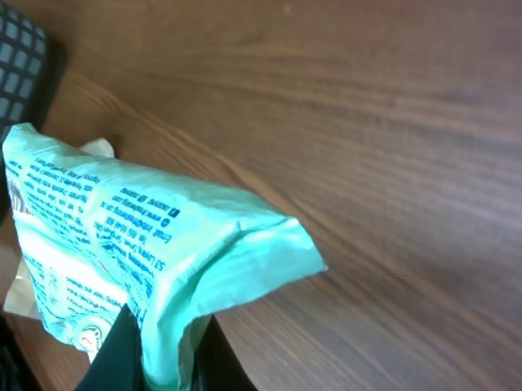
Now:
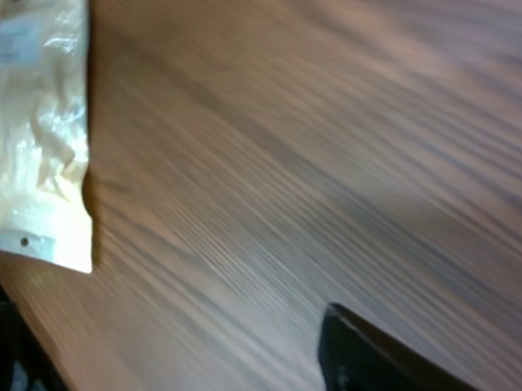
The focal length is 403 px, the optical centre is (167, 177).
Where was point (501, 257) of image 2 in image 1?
[320, 304]
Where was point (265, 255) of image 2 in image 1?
hidden
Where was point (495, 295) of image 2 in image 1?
[319, 324]
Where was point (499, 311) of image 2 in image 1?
[321, 333]
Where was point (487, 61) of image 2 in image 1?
[306, 206]
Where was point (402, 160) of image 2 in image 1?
hidden
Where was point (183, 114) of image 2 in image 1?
hidden
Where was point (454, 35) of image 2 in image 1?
[293, 193]
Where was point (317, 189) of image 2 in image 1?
hidden
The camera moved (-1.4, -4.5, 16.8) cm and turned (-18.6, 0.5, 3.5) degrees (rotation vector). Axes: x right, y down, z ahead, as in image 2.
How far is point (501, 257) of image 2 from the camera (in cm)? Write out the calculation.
Match in image 1: (320, 304)
Lens distortion: too large to triangulate
Depth ≈ 15.8 cm
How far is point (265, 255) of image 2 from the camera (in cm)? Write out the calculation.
Match in image 1: hidden, so can't triangulate
Depth ≈ 22.3 cm
